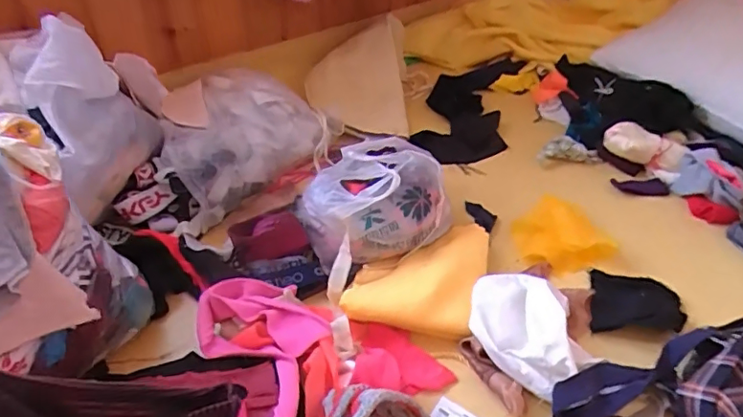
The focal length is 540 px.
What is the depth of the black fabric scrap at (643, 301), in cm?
76.8
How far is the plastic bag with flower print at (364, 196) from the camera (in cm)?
82.4
